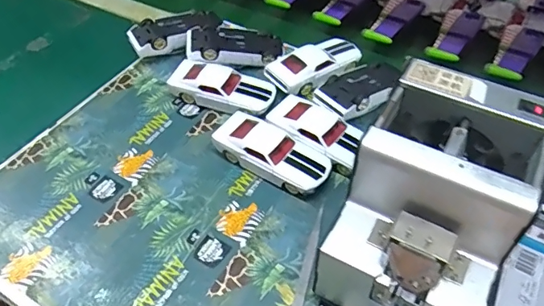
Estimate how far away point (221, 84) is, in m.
0.550
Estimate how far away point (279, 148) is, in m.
0.483
